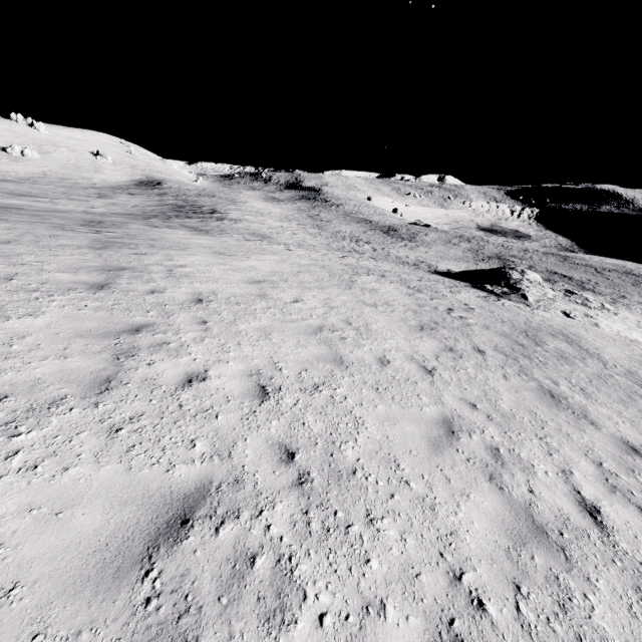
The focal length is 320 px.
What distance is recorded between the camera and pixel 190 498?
3.16 m

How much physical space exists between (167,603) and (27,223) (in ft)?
50.0

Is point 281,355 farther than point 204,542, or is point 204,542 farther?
point 281,355

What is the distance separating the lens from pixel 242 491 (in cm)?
337

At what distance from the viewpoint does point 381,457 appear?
4.35 metres

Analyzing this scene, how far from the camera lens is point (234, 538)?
290cm

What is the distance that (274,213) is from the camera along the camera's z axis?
2869 inches

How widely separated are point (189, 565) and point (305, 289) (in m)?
10.0

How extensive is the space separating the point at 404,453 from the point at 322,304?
6.75 metres

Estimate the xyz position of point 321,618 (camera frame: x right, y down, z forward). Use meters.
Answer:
(0.00, 2.31, 2.49)

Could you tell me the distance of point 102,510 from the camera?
286 cm

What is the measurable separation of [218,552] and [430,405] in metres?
4.39

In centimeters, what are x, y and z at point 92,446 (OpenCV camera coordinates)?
(-244, 135, 344)

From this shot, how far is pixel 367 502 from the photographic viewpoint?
11.9 feet

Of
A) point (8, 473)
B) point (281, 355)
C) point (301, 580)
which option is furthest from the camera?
point (281, 355)

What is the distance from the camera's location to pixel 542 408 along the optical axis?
698cm

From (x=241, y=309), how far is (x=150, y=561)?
6269 millimetres

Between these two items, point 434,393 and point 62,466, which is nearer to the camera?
point 62,466

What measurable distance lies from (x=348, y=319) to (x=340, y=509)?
675 cm

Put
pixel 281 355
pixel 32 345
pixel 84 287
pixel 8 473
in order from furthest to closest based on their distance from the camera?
pixel 84 287
pixel 281 355
pixel 32 345
pixel 8 473

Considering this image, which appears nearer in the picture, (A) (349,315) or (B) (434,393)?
(B) (434,393)

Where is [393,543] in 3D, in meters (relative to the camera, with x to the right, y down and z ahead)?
(0.73, 2.23, 3.22)

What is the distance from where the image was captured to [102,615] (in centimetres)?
221
